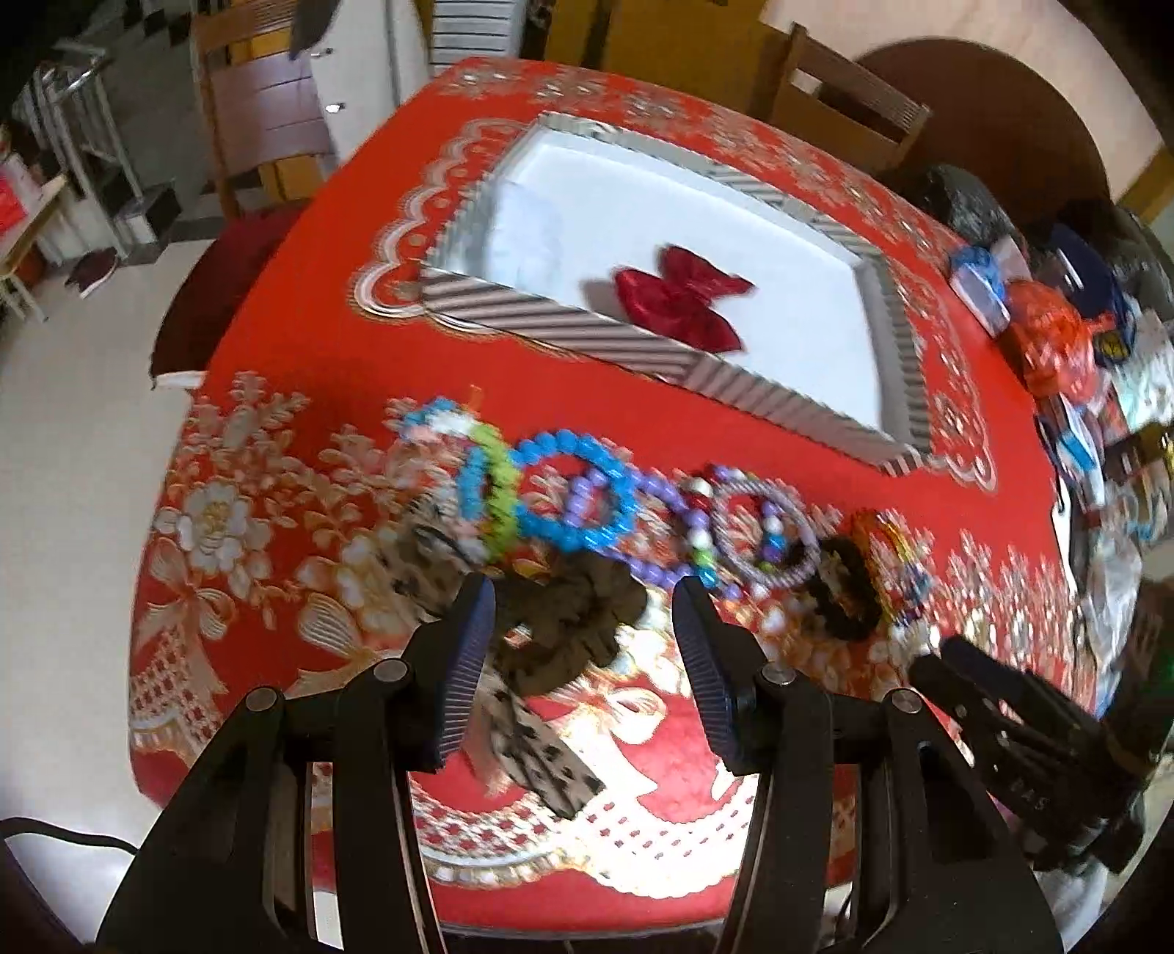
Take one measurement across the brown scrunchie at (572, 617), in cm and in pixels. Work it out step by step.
True span ≈ 4.3 cm
Opposite edges: (552, 572), (583, 669)
Apparent span = sqrt((583 - 552)^2 + (669 - 572)^2) = 102 px
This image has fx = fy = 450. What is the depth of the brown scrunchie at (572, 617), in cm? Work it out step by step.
Depth = focal length * true span / apparent span = 450 * 4.3 / 102 = 19.0 cm
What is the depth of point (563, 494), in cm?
21.3
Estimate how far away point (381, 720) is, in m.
0.063
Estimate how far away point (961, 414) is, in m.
0.320
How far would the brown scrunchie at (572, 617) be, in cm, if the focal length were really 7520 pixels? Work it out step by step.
Depth = focal length * true span / apparent span = 7520 * 4.3 / 102 = 317.0 cm
